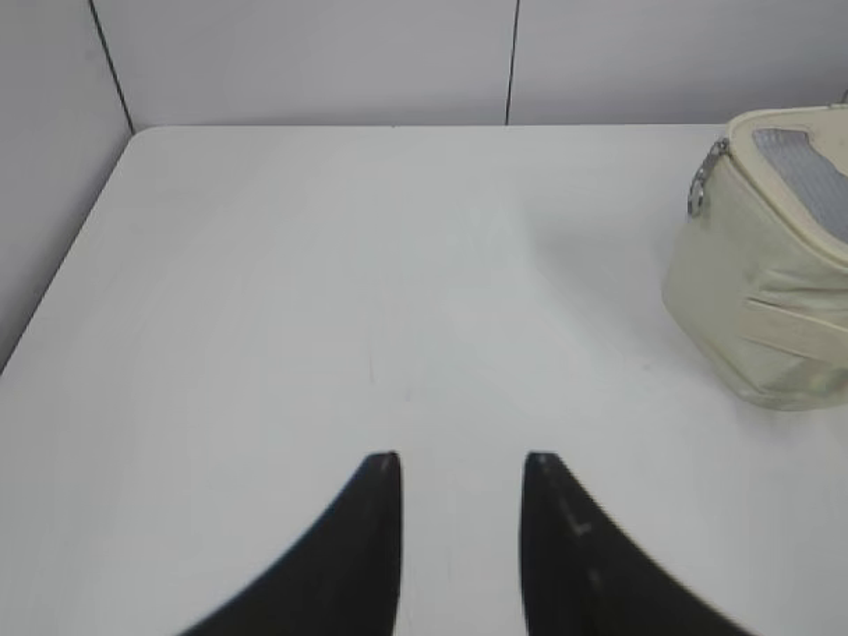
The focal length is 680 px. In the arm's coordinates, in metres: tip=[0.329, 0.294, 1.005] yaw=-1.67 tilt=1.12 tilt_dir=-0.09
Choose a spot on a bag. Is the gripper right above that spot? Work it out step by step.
Bag: pixel (783, 294)
Where the gripper would land: below the image
Offset right in the image: about 0.189 m
Offset up in the image: about 0.226 m
Image right, in the arm's axes = (cos(yaw), sin(yaw)) = (cos(-1.67), sin(-1.67)) = (-0.099, -0.995)
Image up, in the arm's axes = (-sin(yaw), cos(yaw)) = (0.995, -0.099)
Move = offset right * image right + offset up * image up = 0.189 * (-0.099, -0.995) + 0.226 * (0.995, -0.099) = (0.206, -0.210) m
Target = tip + move = (0.329, 0.294) + (0.206, -0.210) = (0.535, 0.084) m
Length of the move = sqrt(0.206^2 + (-0.210)^2) = 0.294 m
Lined up (within 0.02 m)? 0.294 >= 0.02, so no
